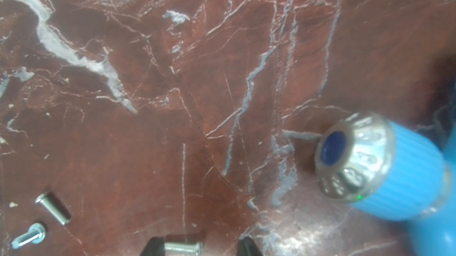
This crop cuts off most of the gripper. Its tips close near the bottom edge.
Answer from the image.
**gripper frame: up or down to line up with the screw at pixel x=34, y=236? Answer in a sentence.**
For pointing at the screw at pixel x=34, y=236, the required vertical shift in the gripper's own frame is down.

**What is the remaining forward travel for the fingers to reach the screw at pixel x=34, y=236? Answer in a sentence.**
In the gripper's forward direction, the gap from the tips to the screw at pixel x=34, y=236 measures 25 millimeters.

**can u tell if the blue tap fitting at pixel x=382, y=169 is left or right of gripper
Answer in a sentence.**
Measured against the claw, the blue tap fitting at pixel x=382, y=169 lies right.

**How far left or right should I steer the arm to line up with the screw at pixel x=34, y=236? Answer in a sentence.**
Laterally, the screw at pixel x=34, y=236 lies away from the gripper tips by 101 millimeters to the left.

